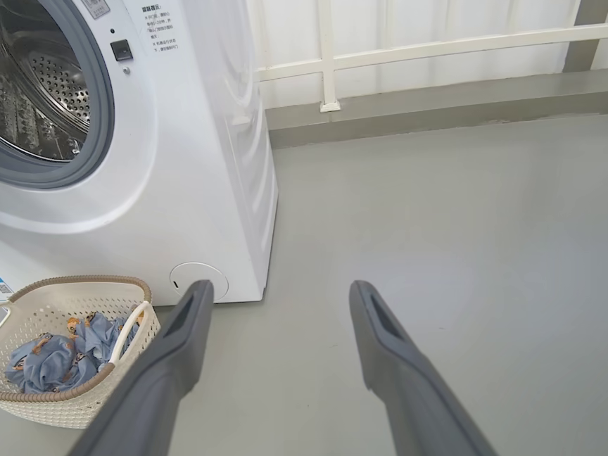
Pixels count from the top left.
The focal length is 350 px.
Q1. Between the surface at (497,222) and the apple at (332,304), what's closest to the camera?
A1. No apple visible

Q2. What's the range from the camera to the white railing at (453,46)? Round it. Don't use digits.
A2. One hundred sixteen centimetres

